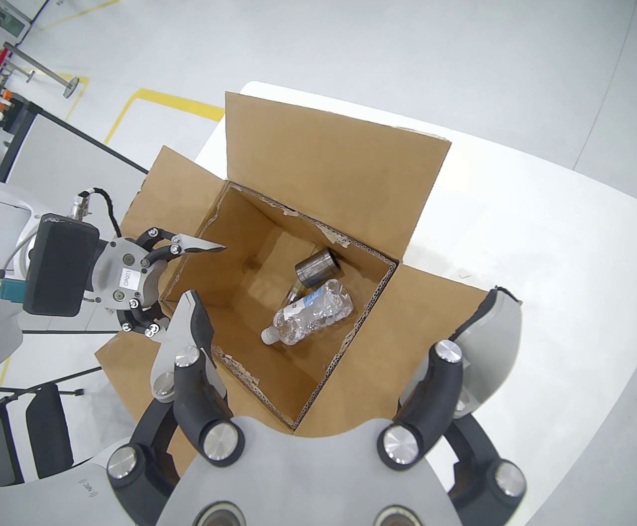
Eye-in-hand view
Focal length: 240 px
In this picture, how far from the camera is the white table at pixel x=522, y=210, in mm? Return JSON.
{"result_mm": 369}

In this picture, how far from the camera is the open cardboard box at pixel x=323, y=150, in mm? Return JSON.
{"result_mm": 266}

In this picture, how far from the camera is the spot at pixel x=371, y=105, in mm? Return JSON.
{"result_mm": 1217}

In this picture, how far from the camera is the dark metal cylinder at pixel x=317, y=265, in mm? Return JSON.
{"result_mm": 431}

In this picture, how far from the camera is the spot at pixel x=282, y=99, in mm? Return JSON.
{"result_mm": 609}

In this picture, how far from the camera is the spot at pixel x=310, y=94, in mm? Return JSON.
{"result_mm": 583}

